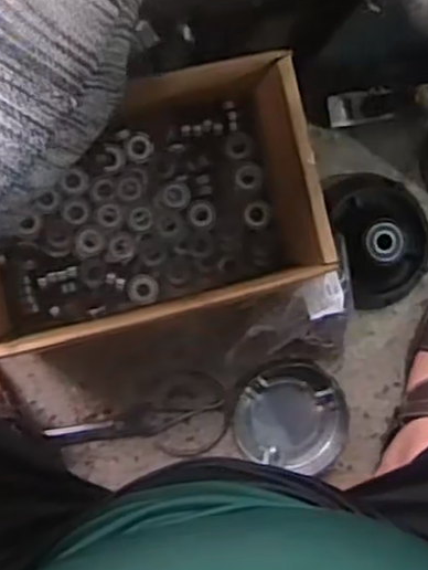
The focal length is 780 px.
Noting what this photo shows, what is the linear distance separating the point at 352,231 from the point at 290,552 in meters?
0.514

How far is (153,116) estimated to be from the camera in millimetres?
806

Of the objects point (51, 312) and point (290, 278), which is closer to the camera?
point (290, 278)

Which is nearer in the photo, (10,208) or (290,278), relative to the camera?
(10,208)

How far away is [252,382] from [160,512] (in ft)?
1.394

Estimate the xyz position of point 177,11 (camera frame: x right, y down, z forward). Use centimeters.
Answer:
(-3.5, -26.6, 78.4)

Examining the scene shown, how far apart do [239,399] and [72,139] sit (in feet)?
1.982

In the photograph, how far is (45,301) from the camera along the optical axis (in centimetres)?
77.8

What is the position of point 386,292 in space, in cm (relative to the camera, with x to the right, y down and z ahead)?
(19.6, 0.8, 87.9)

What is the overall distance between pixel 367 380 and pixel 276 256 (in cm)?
18.9

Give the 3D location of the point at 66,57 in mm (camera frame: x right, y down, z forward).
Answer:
(-49, -76, 271)

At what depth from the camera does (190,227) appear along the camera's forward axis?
31.69 inches

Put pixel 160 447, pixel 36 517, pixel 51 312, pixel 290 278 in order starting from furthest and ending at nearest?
1. pixel 160 447
2. pixel 51 312
3. pixel 290 278
4. pixel 36 517

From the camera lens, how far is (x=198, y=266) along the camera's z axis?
0.816m

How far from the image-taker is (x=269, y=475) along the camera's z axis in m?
0.500

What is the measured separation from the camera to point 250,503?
444mm

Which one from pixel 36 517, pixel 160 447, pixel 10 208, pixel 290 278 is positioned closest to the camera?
pixel 10 208

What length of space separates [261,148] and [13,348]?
324 millimetres

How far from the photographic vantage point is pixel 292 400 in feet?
2.868

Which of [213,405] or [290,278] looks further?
[213,405]

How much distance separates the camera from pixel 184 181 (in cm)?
80.5

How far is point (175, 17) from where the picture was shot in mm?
787

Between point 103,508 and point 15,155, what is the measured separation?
258mm
